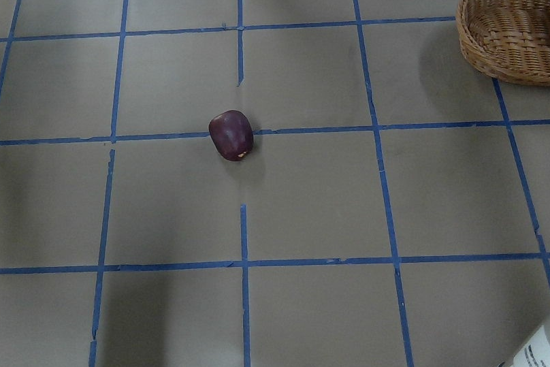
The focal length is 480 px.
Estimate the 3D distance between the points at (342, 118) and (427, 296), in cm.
33.3
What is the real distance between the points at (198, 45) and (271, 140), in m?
0.26
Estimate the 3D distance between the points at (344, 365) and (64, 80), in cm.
72.3
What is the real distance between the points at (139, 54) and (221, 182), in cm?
32.7
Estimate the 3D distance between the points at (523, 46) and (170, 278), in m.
0.78
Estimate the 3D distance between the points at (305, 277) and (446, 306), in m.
0.22
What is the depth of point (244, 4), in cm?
100.3
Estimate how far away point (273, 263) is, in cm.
78.3
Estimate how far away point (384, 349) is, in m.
0.72
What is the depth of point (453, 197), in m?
0.81
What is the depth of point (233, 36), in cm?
97.9
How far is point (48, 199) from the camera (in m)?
0.85
